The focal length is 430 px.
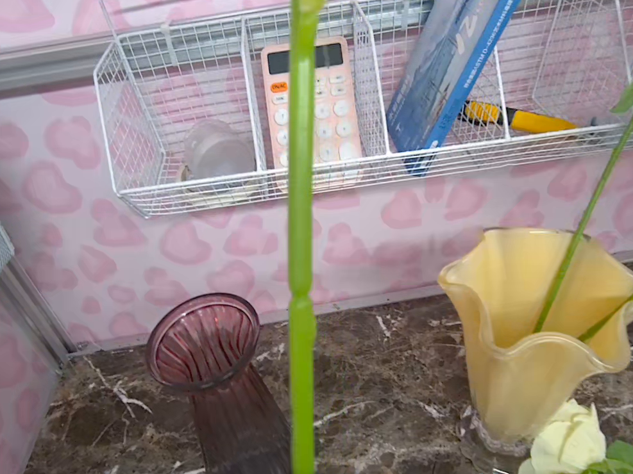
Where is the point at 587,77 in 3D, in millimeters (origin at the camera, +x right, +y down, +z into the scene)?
(315, -174, 517)

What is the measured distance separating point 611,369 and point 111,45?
0.477m

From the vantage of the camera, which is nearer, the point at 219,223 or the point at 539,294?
the point at 539,294

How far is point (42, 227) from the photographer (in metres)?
0.566

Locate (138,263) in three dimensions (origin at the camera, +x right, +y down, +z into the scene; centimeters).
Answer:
(-25.9, 3.6, 61.5)

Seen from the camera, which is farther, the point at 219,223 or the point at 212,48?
the point at 219,223

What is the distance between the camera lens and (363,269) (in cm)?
64.1

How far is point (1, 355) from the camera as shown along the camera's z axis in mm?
566

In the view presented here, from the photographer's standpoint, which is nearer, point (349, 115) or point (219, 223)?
point (349, 115)

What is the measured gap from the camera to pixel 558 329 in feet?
1.266

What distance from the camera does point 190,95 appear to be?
49.0cm

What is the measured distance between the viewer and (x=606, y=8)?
47.3 cm

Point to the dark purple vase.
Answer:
(216, 388)

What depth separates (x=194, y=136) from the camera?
0.416m

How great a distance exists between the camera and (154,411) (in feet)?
1.833

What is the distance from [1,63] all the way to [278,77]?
0.274m

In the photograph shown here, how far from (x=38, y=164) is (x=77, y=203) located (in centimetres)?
6.1

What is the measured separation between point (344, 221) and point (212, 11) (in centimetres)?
28.6
